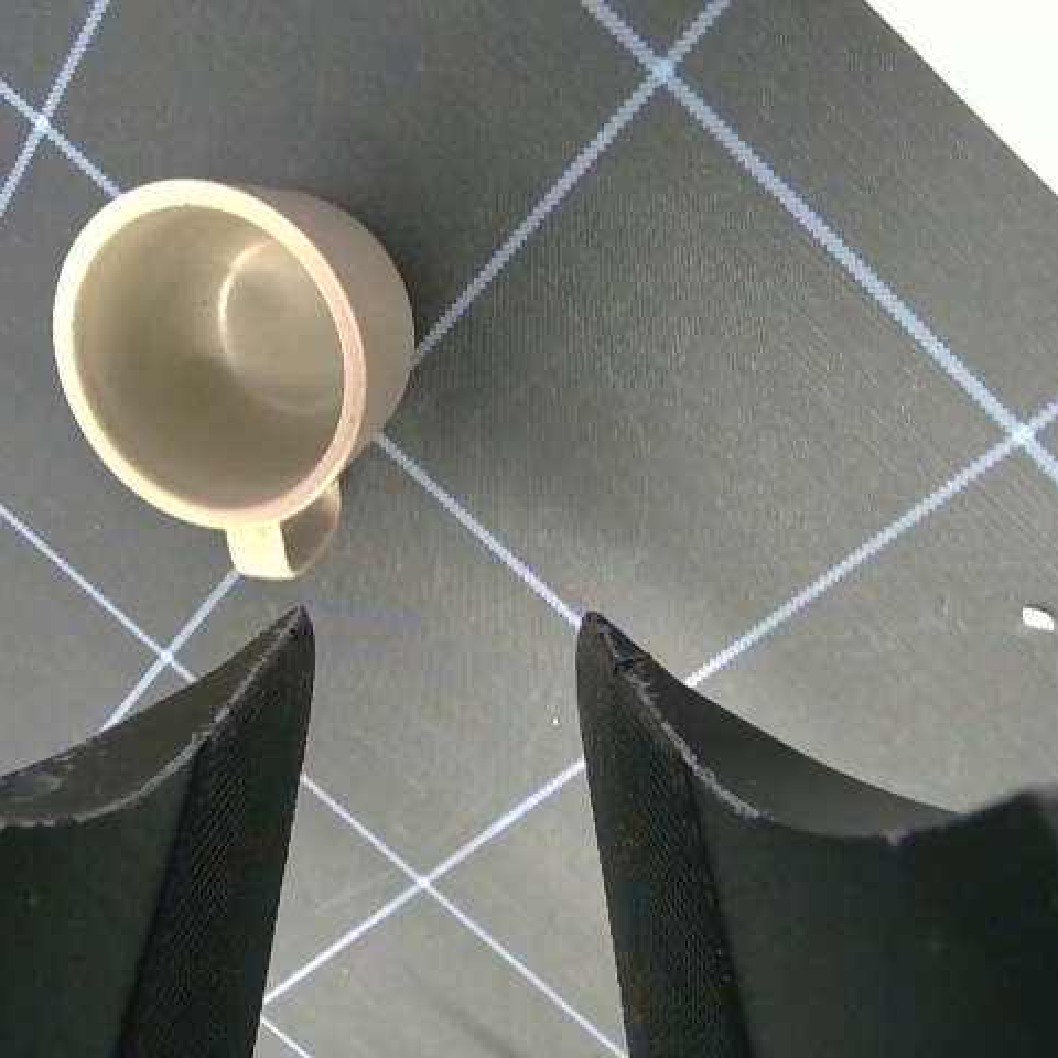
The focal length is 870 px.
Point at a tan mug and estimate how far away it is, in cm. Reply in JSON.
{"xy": [232, 320], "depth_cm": 21.8}
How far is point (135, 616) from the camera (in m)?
0.264
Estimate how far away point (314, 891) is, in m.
0.287
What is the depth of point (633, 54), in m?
0.177
